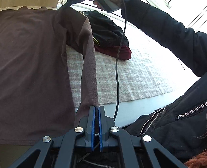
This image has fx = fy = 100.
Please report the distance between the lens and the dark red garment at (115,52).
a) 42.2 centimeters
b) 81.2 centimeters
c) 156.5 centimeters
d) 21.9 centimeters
a
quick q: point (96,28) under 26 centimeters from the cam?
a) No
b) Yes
a
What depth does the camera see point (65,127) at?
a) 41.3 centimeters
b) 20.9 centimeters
b
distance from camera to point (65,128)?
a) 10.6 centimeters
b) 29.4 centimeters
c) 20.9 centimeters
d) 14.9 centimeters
c
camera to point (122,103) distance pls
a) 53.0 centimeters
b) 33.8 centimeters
b
